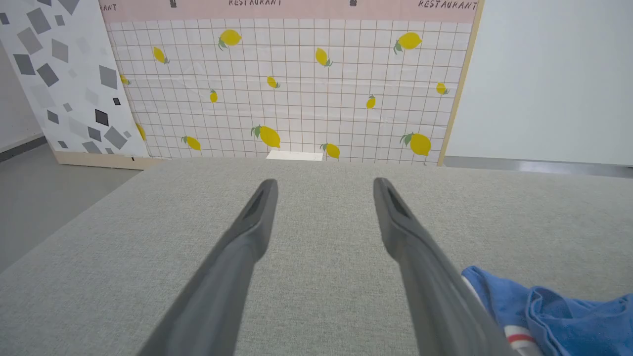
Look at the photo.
Has the spot at pixel [48, 214] got more than 50 cm of space between it and the camera? Return a boolean.

true

What distance separates the spot at pixel [141, 45] from the camera, in centimeters? Number only.

87.7

Say the depth of the spot at pixel [52, 44]. (in centimeters) Number only.

90.5

Figure out the depth difference between the spot at pixel [106, 111] and the closer spot at pixel [562, 271]
(in centimeters) Number only.

80.3

Is the spot at pixel [539, 238] or the spot at pixel [383, 307] the nearer one?

spot at pixel [383, 307]

If you stretched a string from the spot at pixel [539, 238] straight to the spot at pixel [52, 44], how long would it be, in centimeters? Number only.

155.8

Taking depth into account, what's the distance between the spot at pixel [106, 111] and the spot at pixel [141, 45], in centimeters? Number only.

37.2

How far is the spot at pixel [562, 271] from the spot at pixel [48, 214], in centimeters? Number only.

145.4

